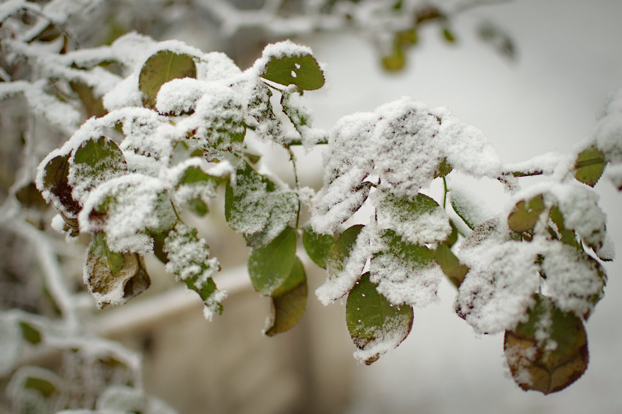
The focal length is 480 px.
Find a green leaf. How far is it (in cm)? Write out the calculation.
Location: (547, 348)
Endpoints: (540, 391), (551, 301)
Span in pixels = √((551 − 540)² + (391 − 301)²) = 91 px
True span ≈ 3.5 cm
Depth = focal length × true span ÷ span in pixels = 480 × 3.5 ÷ 91 = 18.5 cm
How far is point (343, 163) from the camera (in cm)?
22.0
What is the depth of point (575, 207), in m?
0.178
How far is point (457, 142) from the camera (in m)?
0.200
